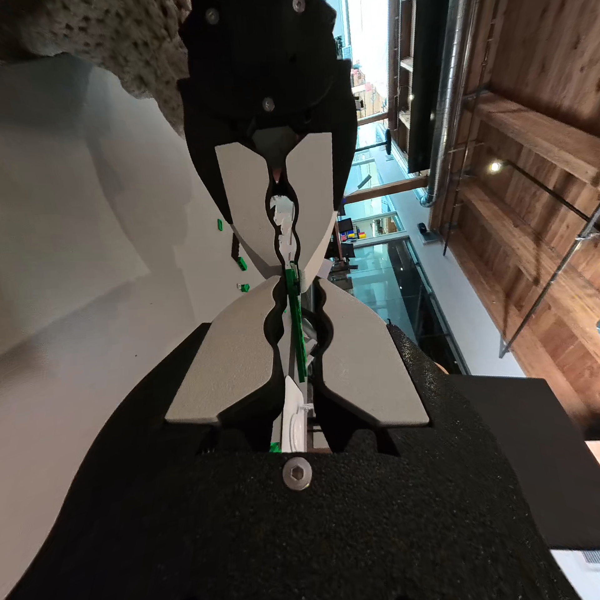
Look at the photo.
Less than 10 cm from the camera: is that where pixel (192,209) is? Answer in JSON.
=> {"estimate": false}
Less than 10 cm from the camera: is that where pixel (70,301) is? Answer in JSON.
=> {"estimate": false}
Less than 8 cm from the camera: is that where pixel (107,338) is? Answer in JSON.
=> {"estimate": false}
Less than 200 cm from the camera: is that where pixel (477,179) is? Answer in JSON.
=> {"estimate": false}
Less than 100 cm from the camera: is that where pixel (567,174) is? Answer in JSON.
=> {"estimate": false}
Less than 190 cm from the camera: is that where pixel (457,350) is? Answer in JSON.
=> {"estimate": false}
